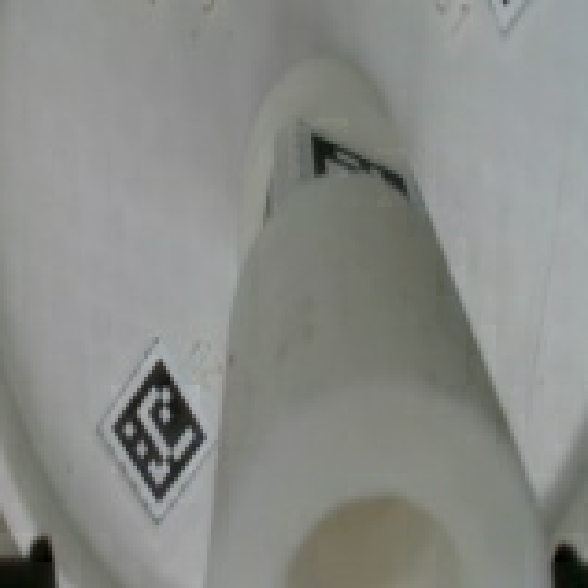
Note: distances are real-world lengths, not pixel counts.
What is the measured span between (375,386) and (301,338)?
0.038 feet

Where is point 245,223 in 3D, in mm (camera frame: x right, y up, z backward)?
(-12, 10, -149)

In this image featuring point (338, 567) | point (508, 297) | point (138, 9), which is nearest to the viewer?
point (338, 567)

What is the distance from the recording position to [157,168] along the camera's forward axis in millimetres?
154

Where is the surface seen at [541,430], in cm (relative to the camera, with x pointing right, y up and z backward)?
(7.3, -2.3, -17.7)

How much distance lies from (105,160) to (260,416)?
99mm

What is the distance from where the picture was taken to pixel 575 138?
0.158 meters

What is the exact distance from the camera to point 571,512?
17.9 cm

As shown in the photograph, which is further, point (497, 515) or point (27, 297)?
point (27, 297)

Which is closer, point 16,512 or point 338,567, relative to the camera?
point 338,567

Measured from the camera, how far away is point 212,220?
15.8 centimetres

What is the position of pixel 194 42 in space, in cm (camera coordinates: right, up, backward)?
(-2.5, 3.6, -14.7)

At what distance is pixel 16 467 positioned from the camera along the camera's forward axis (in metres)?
0.162

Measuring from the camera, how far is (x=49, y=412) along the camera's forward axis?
0.168 m

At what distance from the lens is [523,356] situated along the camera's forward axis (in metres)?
0.172

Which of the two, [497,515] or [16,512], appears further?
[16,512]

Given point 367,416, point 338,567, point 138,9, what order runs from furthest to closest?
point 138,9 → point 338,567 → point 367,416

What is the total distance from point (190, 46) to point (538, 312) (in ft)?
0.344

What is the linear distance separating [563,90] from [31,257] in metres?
0.144

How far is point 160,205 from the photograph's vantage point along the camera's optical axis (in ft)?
0.512

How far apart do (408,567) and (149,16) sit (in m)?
0.101

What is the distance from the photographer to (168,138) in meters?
0.152

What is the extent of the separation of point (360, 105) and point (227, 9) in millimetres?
36
